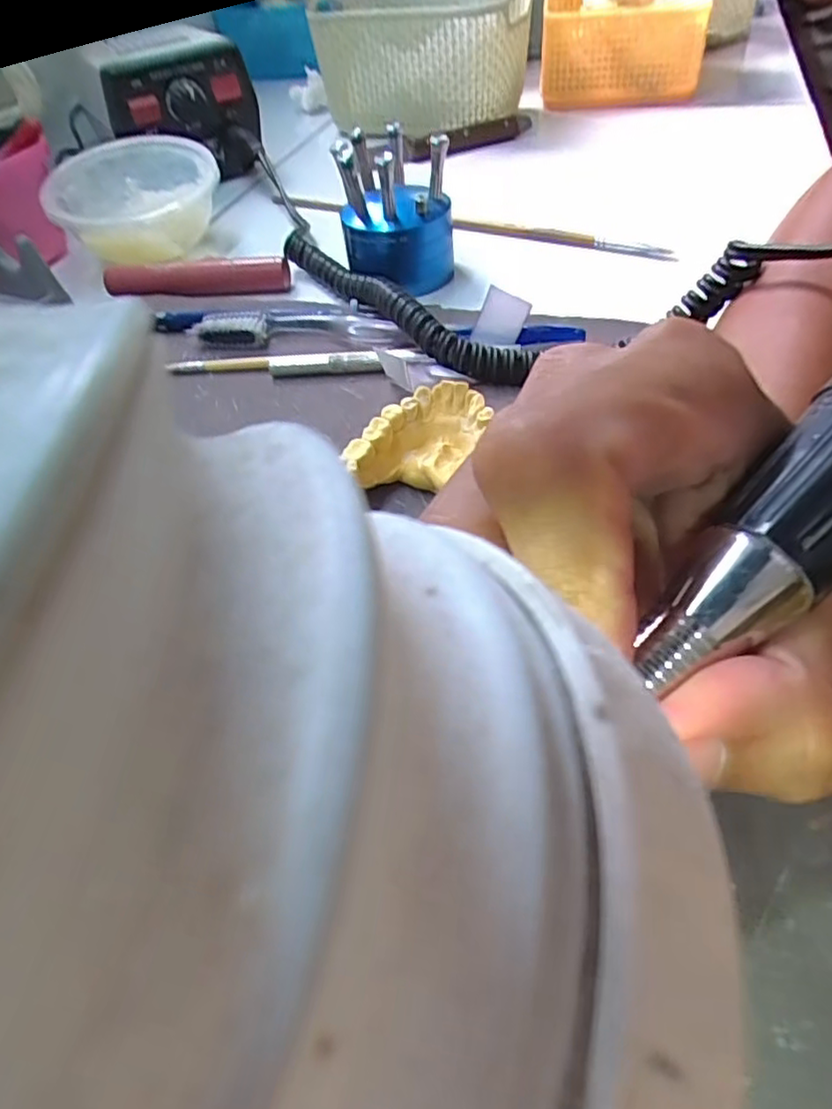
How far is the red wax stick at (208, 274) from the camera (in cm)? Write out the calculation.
Edges: (103, 280), (291, 275)
Actual span: about 10.7 cm
Span in pixels = sqrt((291 - 103)^2 + (280 - 275)^2) = 188 px
Focal length: about 660 px
Distance = focal length * actual span / span in pixels = 660 * 10.7 / 188 = 37.6 cm
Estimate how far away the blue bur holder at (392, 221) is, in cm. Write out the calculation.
Edges: (395, 123), (394, 285)
Actual span: about 8.4 cm
Span in pixels = sqrt((395 - 394)^2 + (285 - 123)^2) = 162 px
Distance = focal length * actual span / span in pixels = 660 * 8.4 / 162 = 34.2 cm
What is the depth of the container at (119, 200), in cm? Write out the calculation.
Edges: (40, 200), (213, 200)
Actual span: about 10.8 cm
Span in pixels = 213 - 40 = 173 px
Distance = focal length * actual span / span in pixels = 660 * 10.8 / 173 = 41.2 cm
